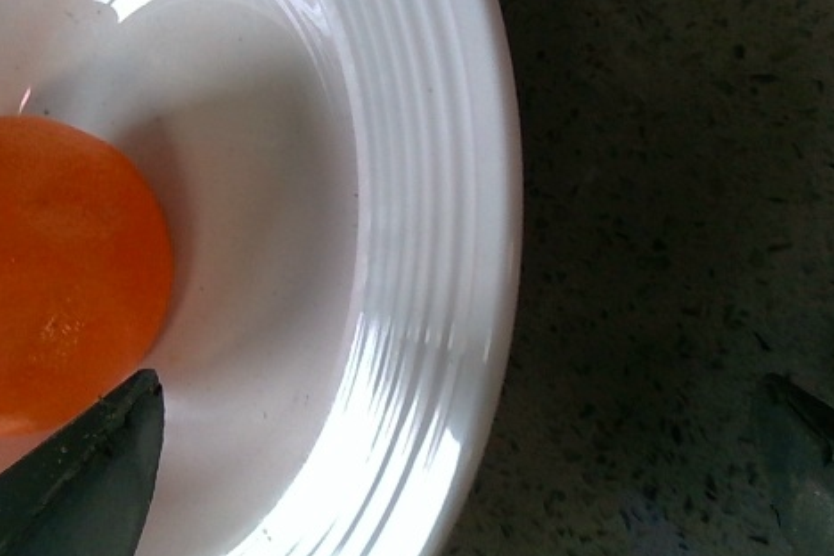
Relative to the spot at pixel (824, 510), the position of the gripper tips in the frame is higher.
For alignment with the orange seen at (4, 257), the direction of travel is left.
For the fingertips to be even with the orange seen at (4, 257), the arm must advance 1.6 inches.
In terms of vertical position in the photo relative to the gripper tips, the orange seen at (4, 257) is further up.
